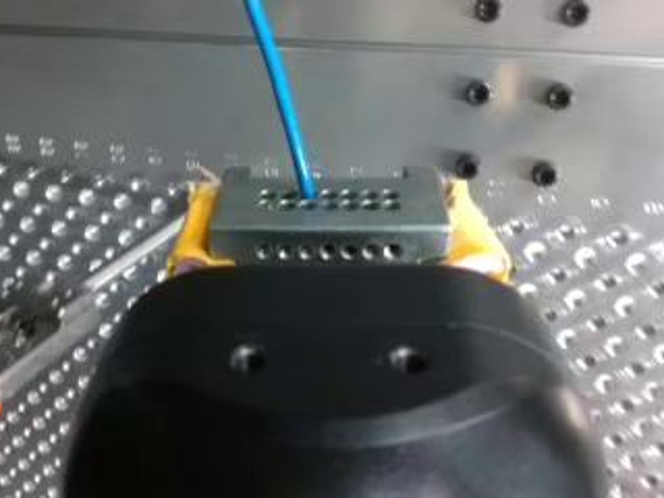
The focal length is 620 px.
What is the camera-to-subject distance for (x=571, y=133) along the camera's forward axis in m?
0.248

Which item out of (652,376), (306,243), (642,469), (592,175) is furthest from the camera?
(642,469)

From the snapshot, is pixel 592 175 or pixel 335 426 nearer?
pixel 335 426

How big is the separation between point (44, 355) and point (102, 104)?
0.151 m

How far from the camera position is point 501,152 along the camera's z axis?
25.7cm

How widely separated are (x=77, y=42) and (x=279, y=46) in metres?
0.097

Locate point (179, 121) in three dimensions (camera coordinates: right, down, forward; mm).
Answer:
(-71, -59, 286)

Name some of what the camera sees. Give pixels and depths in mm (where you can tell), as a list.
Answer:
- blue cable (279,94)
- grey connector (326,208): 118 mm

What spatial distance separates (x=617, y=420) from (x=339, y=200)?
236 millimetres

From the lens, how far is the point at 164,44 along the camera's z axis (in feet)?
0.896

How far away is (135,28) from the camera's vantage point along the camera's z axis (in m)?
0.273

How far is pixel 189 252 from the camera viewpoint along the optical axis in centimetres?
11.4

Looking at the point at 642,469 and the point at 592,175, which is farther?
the point at 642,469

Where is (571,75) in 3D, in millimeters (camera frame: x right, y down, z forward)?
(90, -65, 239)

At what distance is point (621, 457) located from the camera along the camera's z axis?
0.987 feet

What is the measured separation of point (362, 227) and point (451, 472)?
5.6cm

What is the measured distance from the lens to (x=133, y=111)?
0.290m

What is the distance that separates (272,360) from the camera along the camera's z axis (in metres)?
0.068
